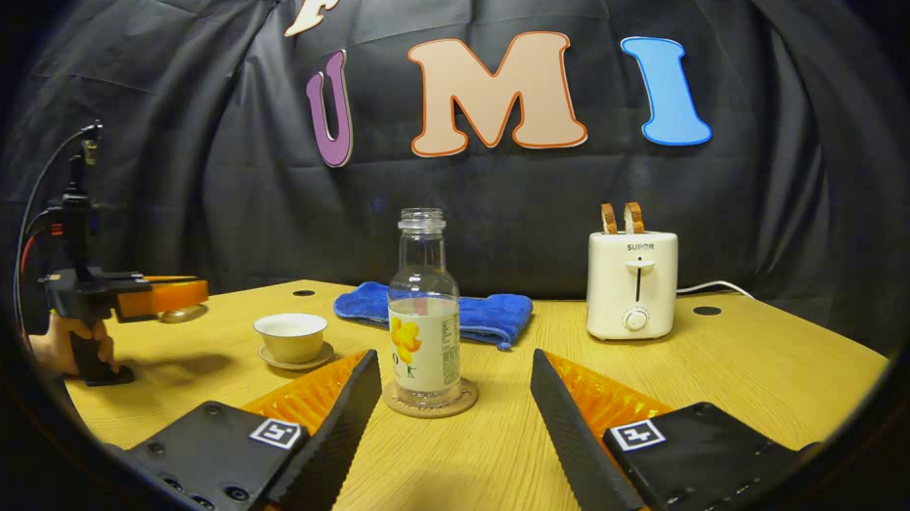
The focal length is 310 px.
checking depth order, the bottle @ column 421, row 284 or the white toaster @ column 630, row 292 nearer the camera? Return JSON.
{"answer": "bottle"}
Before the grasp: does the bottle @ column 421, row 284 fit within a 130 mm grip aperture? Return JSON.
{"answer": true}
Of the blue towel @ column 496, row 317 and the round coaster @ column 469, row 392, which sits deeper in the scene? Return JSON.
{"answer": "blue towel"}
